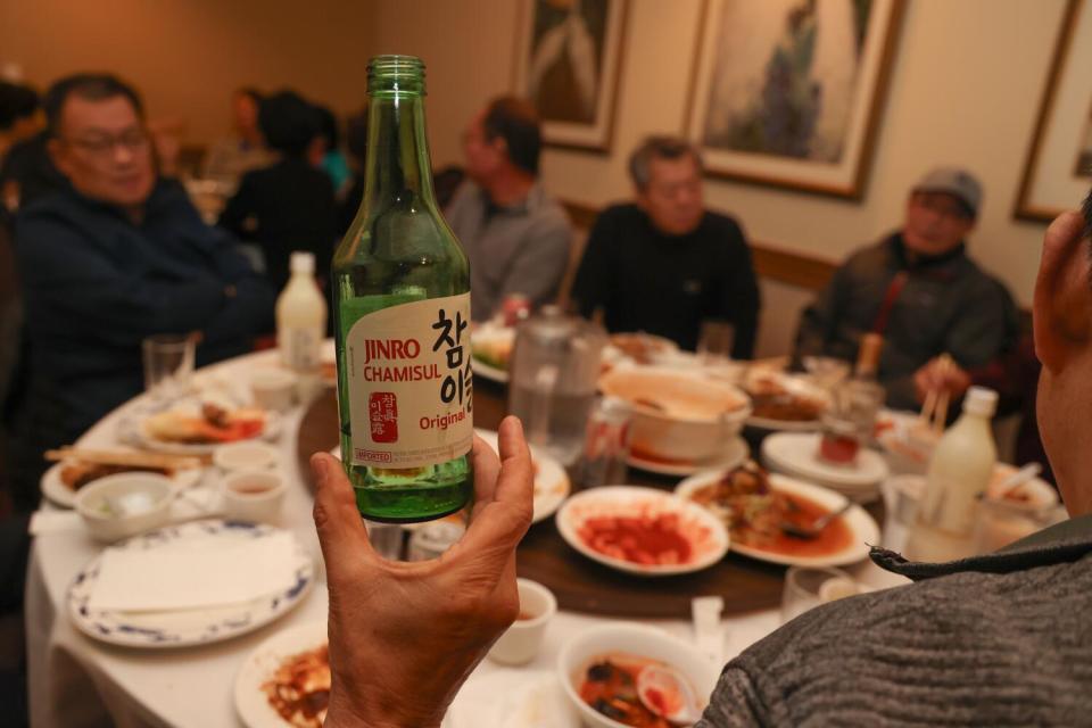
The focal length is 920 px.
The Euclidean distance from the white plastic bottle at (956,482) to the chopsticks at (124,458) measures 42 inches.
In camera coordinates, the white plastic bottle at (956,482) has a depth of 46 inches.
From the camera's viewpoint, the closer of the chopsticks at (124,458) and the white plate at (187,619) is the white plate.
The white plate at (187,619) and the man wearing cap at (916,292) are 75 inches apart.
